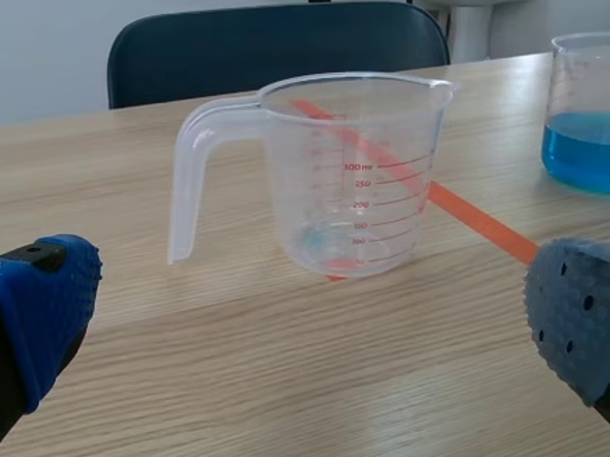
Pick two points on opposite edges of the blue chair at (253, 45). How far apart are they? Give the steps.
True size ≈ 42.5 cm
Edge pixels: (107, 65), (436, 22)
Size in the image = √((436 - 107)² + (65 - 22)²) = 332 px
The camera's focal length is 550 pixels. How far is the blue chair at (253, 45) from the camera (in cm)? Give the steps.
Depth = focal length × true size / size in the image = 550 × 42.5 / 332 = 70.4 cm
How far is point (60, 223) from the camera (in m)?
0.357
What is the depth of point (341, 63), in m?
0.707
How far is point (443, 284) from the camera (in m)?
0.276
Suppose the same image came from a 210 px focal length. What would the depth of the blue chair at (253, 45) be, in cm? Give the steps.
Depth = focal length × true size / size in the image = 210 × 42.5 / 332 = 26.9 cm
